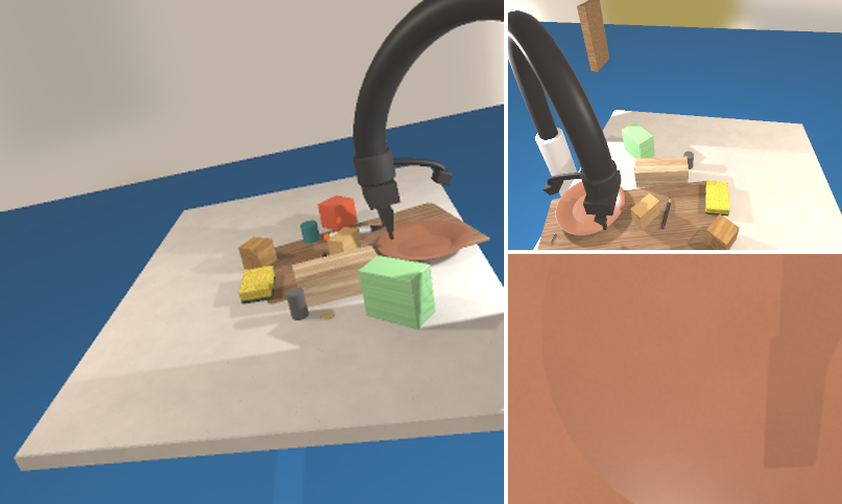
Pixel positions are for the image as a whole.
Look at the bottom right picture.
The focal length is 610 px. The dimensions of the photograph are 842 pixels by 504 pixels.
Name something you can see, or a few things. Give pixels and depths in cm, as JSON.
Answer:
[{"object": "plate", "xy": [691, 356], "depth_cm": 11.9}]

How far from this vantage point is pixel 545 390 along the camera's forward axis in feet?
0.40

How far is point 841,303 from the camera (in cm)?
11.5

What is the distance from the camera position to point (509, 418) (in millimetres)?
120

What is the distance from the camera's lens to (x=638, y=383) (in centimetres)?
12.1

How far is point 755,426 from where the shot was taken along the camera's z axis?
0.13 meters

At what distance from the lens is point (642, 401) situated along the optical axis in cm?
12.3

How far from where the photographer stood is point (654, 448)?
0.422 feet

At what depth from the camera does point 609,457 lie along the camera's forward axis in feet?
0.42
